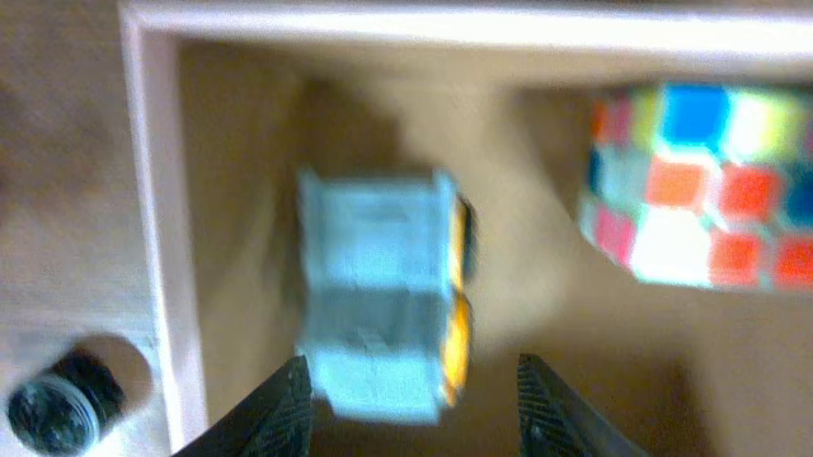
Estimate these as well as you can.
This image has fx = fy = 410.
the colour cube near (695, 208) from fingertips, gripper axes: 0.09m to the right / 0.03m up / 0.04m forward
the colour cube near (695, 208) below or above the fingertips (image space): above
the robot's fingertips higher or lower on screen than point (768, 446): higher
